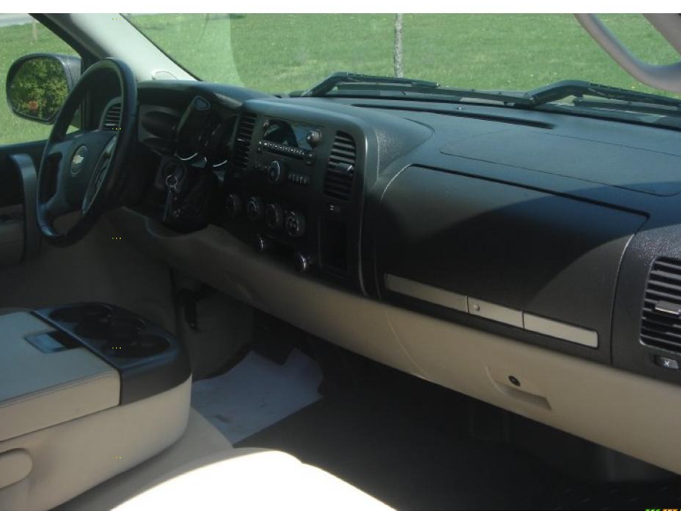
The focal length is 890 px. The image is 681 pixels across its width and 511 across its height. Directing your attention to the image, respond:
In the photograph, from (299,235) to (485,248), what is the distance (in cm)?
64

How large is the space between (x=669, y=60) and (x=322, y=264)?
4.65ft

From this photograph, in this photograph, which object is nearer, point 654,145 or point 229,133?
point 654,145

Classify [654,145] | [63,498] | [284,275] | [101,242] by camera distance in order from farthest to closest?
[101,242], [284,275], [654,145], [63,498]

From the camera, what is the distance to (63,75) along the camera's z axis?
3.32 metres

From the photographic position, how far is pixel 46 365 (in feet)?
6.49

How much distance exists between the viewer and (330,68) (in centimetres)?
334

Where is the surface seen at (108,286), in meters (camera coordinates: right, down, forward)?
(-0.90, 0.12, 3.45)

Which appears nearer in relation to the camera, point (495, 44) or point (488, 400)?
point (488, 400)

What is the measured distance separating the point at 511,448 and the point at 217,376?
123 centimetres

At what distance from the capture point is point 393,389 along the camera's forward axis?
10.3 feet

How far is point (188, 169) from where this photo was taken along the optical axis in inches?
110

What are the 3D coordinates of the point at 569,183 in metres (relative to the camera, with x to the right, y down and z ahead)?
(0.54, -0.17, 2.08)

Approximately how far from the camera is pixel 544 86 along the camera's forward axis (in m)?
2.75

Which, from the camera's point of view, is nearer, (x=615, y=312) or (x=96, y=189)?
(x=615, y=312)

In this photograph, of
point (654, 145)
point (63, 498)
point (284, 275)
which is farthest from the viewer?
point (284, 275)

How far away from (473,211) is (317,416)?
1.32 metres

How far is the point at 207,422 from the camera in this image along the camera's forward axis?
2.19m

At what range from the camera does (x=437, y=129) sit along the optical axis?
257 cm

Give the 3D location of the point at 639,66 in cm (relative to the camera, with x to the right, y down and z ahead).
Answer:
(39, -25, 116)

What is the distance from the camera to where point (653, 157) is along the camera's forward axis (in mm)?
2201

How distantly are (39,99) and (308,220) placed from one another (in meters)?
1.50

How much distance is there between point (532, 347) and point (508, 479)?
2.75 feet
